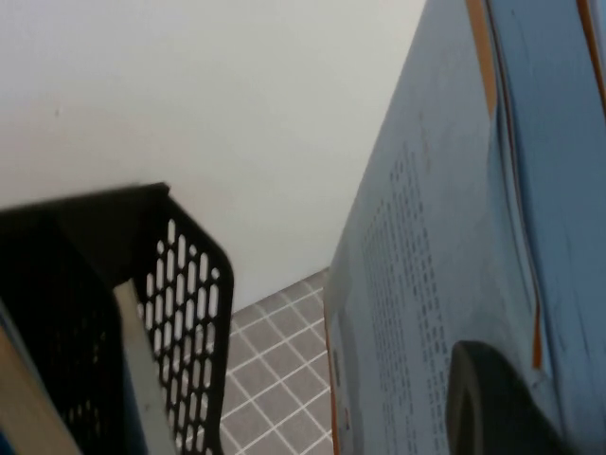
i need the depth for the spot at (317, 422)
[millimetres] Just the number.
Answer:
718
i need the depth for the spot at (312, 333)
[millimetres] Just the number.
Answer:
846
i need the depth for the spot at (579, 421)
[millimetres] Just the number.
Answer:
76
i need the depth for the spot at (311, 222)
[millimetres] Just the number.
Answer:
679
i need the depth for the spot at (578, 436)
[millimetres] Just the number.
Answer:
77
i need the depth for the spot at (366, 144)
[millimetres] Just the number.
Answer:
647
